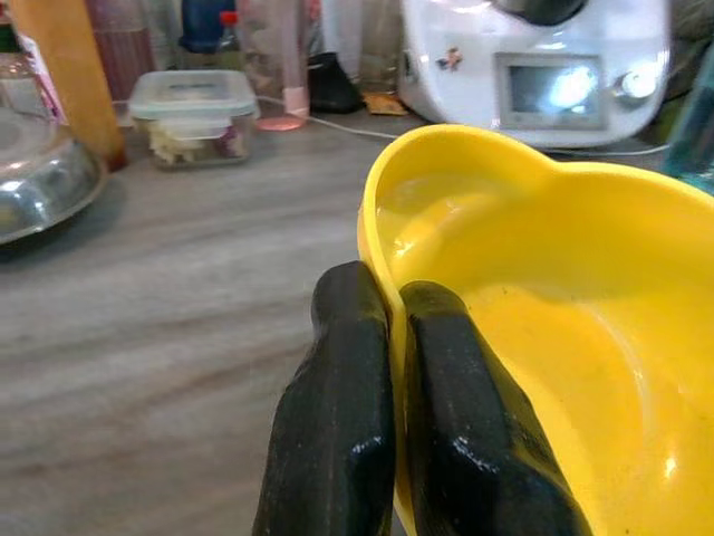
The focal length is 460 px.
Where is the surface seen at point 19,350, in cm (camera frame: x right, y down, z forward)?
(-17.6, 4.3, 23.2)

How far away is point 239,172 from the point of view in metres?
0.429

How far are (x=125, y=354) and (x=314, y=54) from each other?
500 mm

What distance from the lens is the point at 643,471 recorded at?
13.0cm

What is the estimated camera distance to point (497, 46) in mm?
477

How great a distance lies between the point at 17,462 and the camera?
0.182m

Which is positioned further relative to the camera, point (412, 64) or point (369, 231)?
point (412, 64)

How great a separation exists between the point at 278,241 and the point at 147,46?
1.128ft

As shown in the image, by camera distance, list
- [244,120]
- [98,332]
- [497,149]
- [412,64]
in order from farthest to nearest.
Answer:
[412,64], [244,120], [98,332], [497,149]

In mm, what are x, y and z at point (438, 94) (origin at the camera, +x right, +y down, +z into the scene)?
(83, -178, 462)

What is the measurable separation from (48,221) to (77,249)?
0.025 m

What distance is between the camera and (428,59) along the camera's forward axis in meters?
0.465

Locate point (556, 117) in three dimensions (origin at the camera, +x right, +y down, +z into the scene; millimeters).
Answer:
(210, -158, 474)

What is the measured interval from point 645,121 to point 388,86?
34.2 centimetres

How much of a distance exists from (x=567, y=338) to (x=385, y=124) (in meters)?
0.473

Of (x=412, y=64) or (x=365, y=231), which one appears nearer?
(x=365, y=231)

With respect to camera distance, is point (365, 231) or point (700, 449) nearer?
point (365, 231)

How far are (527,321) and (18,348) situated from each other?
24.9cm

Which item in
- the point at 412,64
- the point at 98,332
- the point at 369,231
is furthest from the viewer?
the point at 412,64

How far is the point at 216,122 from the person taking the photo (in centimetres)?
40.3

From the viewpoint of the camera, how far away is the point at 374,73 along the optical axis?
26.02 inches

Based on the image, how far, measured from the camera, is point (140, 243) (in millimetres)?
320

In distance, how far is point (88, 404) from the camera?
8.12 inches
